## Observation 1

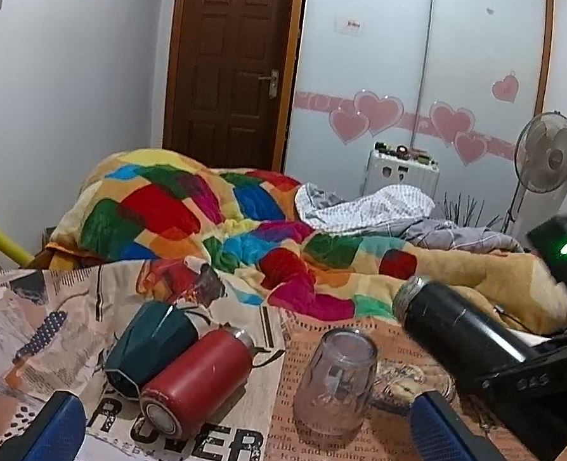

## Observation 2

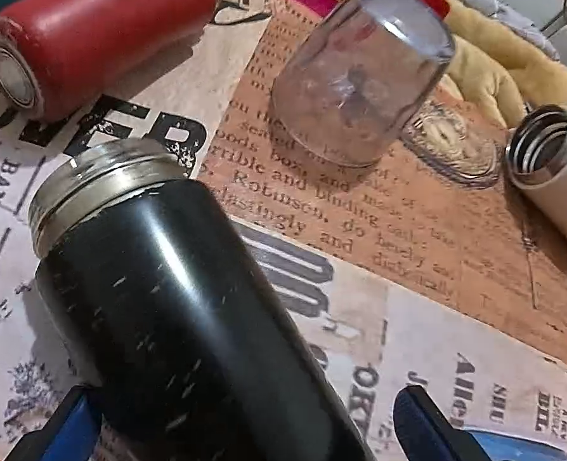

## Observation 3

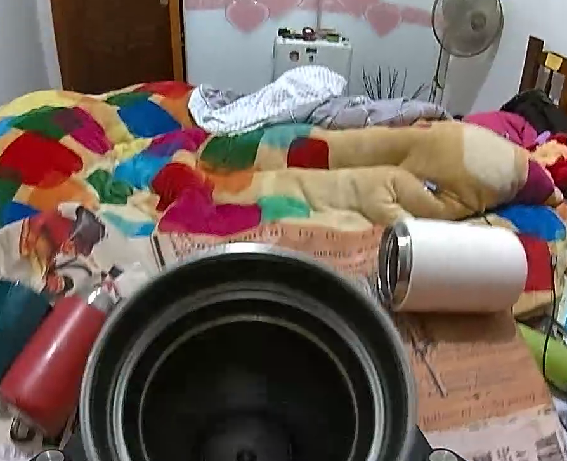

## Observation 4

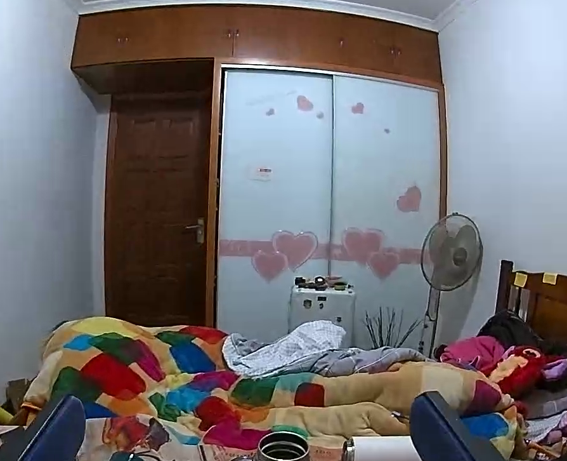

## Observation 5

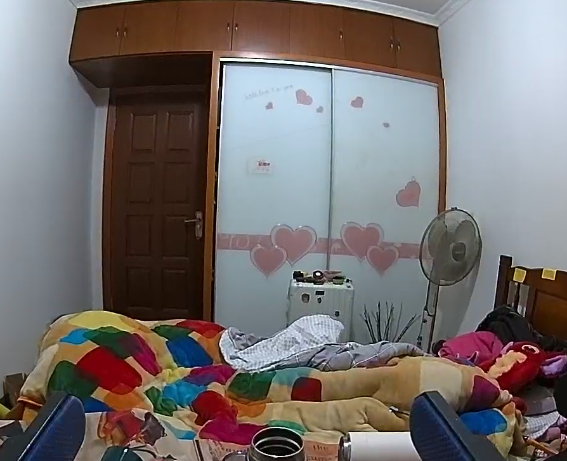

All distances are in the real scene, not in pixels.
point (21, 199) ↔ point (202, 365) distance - 144.3 cm
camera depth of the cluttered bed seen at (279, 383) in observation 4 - 103.9 cm
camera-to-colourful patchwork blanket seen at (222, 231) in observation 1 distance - 92.7 cm
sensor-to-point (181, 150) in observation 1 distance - 288.3 cm
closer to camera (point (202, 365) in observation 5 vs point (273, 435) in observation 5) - Point (273, 435) in observation 5
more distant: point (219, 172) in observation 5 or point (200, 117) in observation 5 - Point (200, 117) in observation 5
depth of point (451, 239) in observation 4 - 199.0 cm
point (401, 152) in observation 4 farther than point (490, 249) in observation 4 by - 52.4 cm
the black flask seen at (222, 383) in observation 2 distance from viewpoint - 8.5 cm
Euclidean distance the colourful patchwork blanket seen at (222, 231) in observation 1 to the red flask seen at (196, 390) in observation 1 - 64.3 cm
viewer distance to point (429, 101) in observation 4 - 252.0 cm
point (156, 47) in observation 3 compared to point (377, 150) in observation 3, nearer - Point (377, 150) in observation 3
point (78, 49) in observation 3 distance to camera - 226.4 cm
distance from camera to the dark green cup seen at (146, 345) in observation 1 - 33.2 cm
